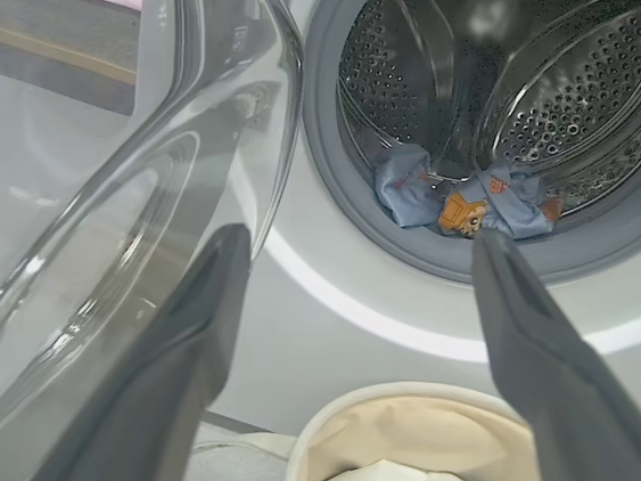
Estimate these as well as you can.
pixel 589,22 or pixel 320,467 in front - pixel 320,467
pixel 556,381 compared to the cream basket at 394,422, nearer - pixel 556,381
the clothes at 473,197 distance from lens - 0.531 metres
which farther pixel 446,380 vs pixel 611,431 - pixel 446,380
